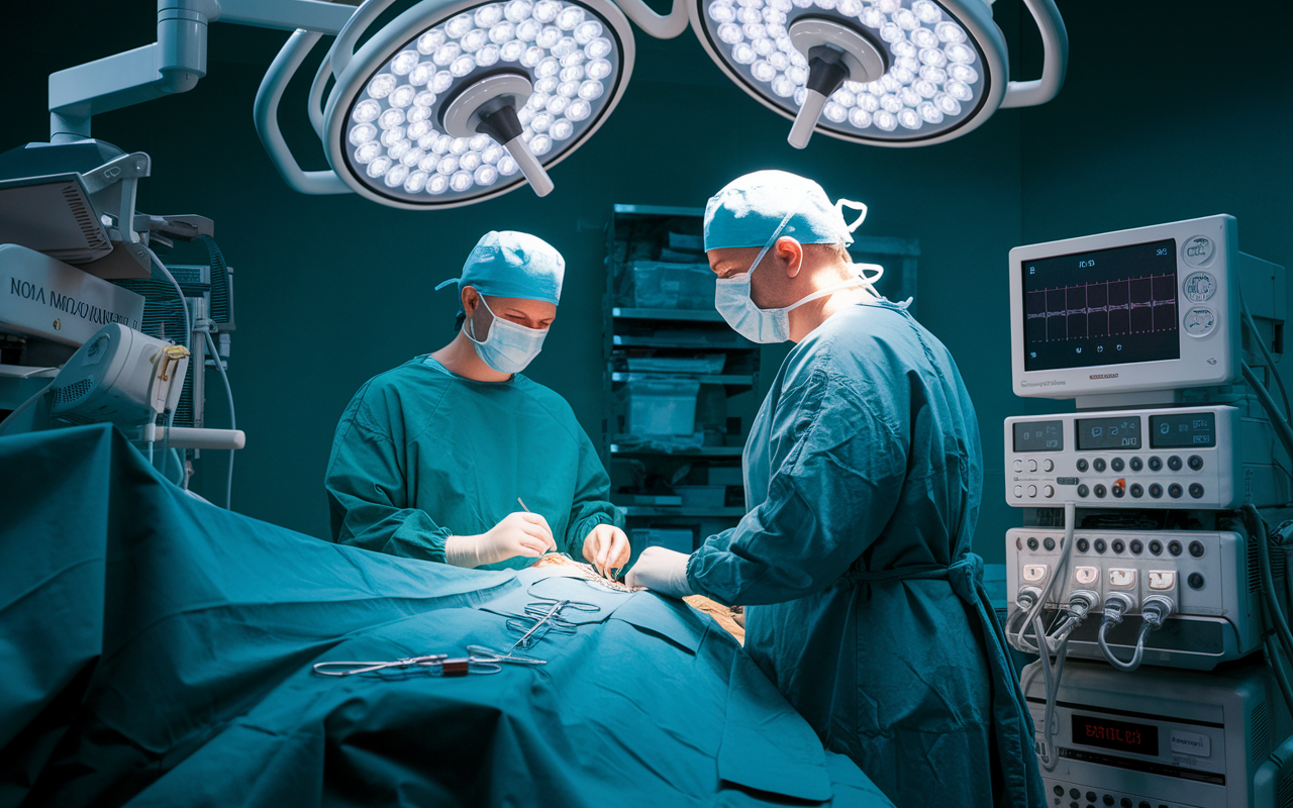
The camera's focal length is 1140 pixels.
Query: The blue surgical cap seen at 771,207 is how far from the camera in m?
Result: 1.89
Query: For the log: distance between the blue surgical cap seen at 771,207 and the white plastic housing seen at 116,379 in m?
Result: 1.05
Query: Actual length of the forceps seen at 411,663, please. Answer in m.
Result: 0.20
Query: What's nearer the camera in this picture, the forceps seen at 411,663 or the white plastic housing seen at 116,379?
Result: forceps
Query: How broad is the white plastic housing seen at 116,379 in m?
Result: 0.20
